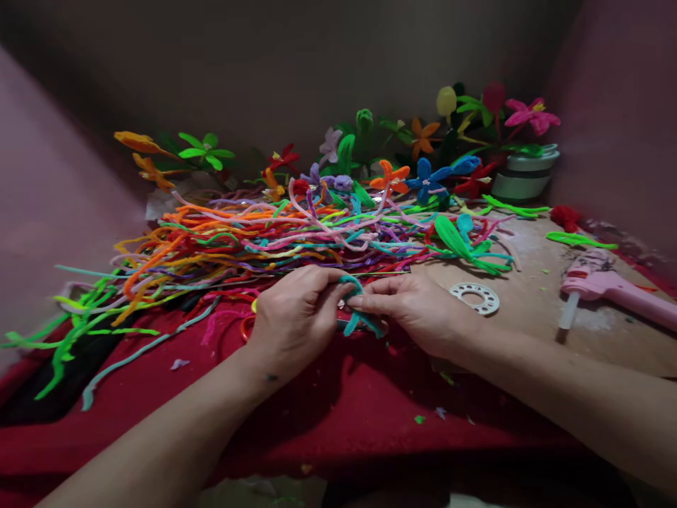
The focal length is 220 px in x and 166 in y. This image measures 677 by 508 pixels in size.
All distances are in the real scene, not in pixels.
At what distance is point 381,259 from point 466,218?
15.2 centimetres

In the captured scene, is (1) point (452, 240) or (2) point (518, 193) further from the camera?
(2) point (518, 193)

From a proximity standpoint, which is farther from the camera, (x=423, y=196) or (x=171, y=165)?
(x=171, y=165)

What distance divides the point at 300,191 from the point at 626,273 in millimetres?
432

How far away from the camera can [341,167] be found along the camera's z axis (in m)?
0.394

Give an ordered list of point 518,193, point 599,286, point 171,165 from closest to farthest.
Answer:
point 599,286
point 518,193
point 171,165

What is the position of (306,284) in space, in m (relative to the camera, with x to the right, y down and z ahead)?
(-0.023, 0.030, 0.167)

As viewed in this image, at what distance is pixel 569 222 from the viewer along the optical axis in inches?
12.00

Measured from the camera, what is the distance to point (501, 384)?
0.153 metres

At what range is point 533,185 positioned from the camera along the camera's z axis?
0.359m

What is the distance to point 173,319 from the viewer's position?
31.1 centimetres

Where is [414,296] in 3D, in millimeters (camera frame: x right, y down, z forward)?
(58, 43, 166)

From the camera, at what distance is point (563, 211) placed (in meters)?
0.318

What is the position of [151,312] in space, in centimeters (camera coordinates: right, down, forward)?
(-26.0, 10.9, 33.0)

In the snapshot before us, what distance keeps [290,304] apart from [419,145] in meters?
0.455

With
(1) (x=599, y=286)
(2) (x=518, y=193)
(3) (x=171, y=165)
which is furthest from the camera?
(3) (x=171, y=165)

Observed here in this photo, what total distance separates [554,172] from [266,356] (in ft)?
1.688

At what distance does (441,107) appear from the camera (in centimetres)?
34.7

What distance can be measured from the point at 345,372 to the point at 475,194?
424 millimetres

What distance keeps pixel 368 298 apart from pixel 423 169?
1.042 feet

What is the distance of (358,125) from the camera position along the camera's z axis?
349 mm

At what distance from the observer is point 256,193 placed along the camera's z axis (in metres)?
0.493

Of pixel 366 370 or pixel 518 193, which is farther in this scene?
pixel 518 193
